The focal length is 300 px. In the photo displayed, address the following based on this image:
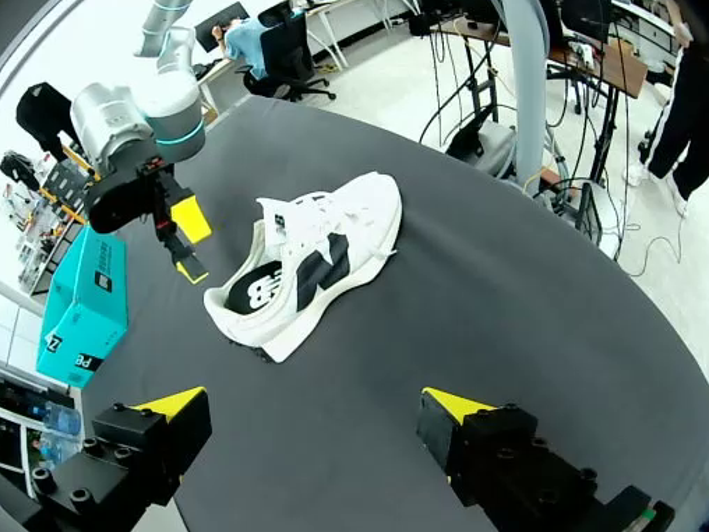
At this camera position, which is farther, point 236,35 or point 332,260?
point 236,35

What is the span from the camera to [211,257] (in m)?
0.510

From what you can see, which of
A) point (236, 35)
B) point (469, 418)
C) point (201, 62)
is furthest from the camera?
point (201, 62)

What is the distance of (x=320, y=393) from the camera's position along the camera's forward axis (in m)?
0.314

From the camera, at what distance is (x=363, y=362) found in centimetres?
31.8

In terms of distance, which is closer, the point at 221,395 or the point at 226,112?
the point at 221,395

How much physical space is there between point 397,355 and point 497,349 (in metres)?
0.111

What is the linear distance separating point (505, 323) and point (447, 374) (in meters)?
0.085

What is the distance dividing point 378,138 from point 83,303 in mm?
682

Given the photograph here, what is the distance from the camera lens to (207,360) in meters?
0.390

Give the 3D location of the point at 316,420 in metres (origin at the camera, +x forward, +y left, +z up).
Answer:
(0.298, 0.039, -0.174)

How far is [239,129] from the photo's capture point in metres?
0.800

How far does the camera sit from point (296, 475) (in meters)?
0.267

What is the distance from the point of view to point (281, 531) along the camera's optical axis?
0.753 feet

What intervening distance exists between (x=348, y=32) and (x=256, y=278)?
4.073 meters

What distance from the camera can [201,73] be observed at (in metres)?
2.007

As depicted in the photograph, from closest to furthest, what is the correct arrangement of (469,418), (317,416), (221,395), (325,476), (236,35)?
(469,418) → (325,476) → (317,416) → (221,395) → (236,35)

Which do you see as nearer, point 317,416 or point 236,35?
point 317,416

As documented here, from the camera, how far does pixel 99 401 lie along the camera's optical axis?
0.432 meters

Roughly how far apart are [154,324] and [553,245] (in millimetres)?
682

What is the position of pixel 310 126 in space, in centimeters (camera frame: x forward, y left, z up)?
(63.1, 9.4, 32.8)

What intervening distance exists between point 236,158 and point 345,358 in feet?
1.981

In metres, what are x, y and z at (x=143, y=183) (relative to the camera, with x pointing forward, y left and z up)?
(0.250, 0.225, 0.094)
